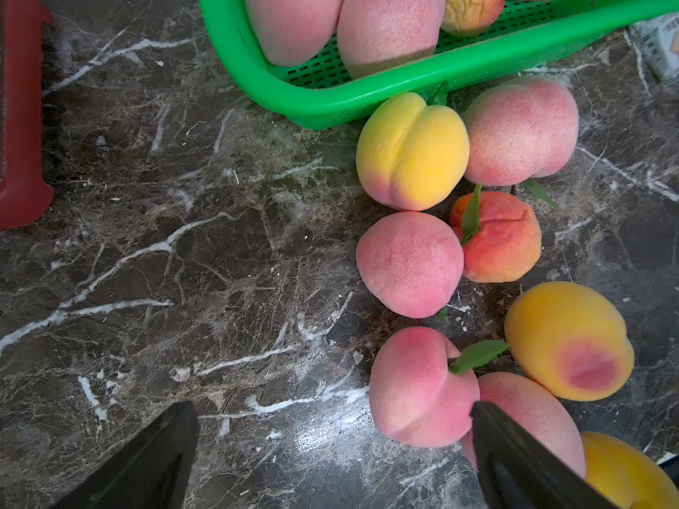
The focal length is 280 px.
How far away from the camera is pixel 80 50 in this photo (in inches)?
9.71

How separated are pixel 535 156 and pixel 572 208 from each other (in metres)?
0.12

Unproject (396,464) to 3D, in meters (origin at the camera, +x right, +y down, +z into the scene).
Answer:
(0.049, 0.172, 0.252)

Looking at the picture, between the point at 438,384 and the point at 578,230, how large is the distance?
218mm

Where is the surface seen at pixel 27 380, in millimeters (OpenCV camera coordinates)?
(-254, 96, 225)

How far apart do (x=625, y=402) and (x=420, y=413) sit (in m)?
0.24

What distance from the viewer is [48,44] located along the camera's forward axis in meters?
0.24

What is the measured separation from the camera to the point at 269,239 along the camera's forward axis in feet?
0.83

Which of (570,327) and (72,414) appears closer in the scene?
(570,327)

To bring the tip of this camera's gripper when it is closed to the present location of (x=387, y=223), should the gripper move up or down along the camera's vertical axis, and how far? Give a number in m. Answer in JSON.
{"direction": "up", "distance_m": 0.071}

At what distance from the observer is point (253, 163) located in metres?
0.26

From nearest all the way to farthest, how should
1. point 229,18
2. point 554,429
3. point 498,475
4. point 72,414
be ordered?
point 498,475 < point 229,18 < point 554,429 < point 72,414

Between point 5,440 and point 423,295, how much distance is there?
344 mm

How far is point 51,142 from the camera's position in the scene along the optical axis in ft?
0.79

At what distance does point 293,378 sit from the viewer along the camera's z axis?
247mm

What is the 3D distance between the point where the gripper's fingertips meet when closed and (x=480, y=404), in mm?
47

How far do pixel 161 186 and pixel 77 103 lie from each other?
100 millimetres

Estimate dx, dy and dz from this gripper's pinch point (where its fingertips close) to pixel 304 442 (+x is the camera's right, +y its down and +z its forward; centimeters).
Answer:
(-2.8, 10.1, 14.9)

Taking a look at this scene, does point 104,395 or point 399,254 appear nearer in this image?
point 399,254

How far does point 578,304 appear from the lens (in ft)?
0.68

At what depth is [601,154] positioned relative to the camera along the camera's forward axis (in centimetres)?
29.2

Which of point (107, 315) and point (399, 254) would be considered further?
point (107, 315)

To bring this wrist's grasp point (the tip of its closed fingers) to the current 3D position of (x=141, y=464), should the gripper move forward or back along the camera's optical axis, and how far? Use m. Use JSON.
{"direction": "back", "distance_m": 0.027}

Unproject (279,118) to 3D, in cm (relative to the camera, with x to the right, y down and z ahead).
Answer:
(-5.6, -11.7, 26.1)

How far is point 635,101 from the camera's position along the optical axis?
0.984 ft

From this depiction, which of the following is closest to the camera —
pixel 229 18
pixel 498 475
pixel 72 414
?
pixel 498 475
